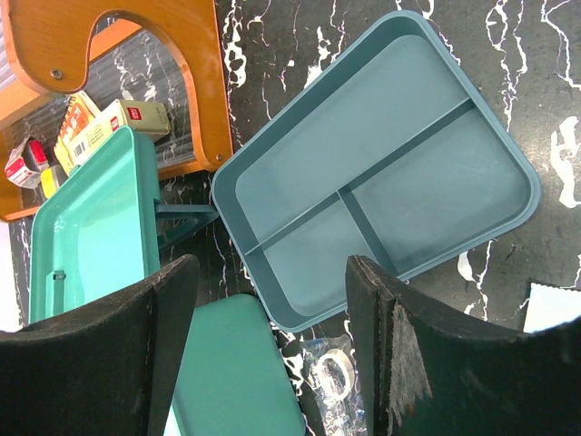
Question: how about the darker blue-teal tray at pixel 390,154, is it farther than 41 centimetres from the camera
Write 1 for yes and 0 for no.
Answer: 0

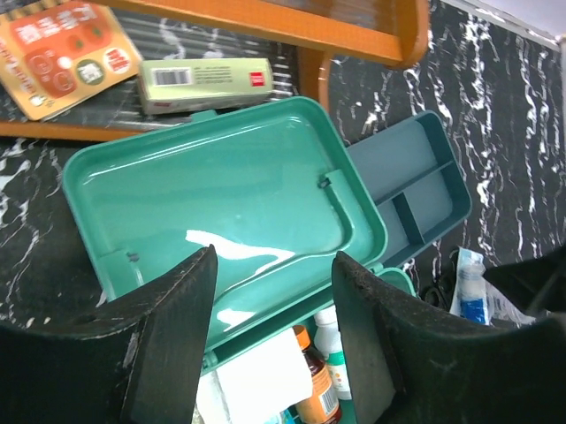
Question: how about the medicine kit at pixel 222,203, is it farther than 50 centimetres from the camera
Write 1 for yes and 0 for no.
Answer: 0

